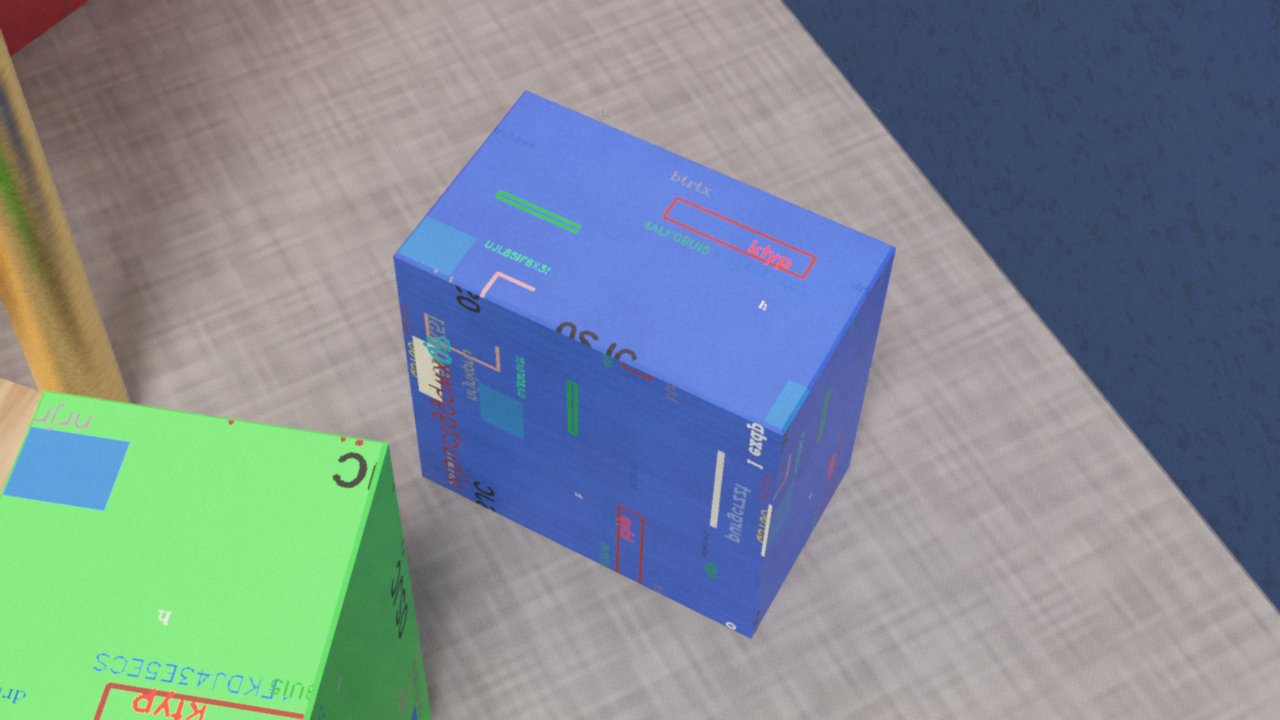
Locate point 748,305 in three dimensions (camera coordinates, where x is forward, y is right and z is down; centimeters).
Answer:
(39.4, 2.2, -1.1)

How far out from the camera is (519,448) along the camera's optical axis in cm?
43.6

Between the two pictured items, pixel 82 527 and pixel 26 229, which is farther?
pixel 26 229

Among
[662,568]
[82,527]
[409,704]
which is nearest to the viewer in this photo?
[82,527]

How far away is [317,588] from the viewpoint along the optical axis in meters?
0.318

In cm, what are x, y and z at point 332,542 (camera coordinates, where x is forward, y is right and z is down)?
(32.3, -5.2, 3.1)

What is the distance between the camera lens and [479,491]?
0.463 metres

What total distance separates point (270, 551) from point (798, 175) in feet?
0.825

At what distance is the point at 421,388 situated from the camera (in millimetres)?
438

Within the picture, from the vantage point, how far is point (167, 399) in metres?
0.485

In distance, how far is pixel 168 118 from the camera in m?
0.540

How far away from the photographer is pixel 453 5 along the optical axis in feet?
1.864

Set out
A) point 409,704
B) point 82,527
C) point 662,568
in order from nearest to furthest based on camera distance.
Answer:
point 82,527 → point 409,704 → point 662,568

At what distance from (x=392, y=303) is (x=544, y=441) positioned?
0.310ft

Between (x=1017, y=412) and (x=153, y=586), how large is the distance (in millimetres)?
248

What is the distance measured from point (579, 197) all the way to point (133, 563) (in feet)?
0.441

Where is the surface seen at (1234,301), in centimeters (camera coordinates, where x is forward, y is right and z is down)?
(61.3, 19.2, -1.9)

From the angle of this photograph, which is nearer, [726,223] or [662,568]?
[726,223]

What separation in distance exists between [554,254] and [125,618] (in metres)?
0.127

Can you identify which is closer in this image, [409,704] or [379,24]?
[409,704]

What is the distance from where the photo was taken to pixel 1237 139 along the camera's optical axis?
57.9cm

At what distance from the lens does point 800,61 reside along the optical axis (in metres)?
0.558

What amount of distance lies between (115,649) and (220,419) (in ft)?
0.153
